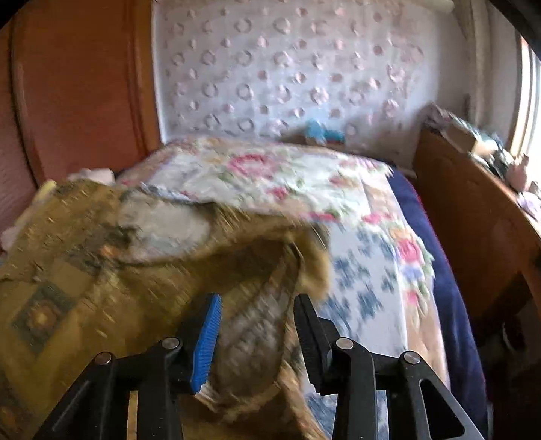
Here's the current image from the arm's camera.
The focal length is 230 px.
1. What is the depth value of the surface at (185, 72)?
About 1.70 m
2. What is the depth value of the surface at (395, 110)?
About 1.63 m
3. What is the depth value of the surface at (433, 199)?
About 1.44 m
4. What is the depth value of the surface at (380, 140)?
About 1.81 m
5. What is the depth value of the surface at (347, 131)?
About 1.84 m
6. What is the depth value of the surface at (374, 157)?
About 1.90 m
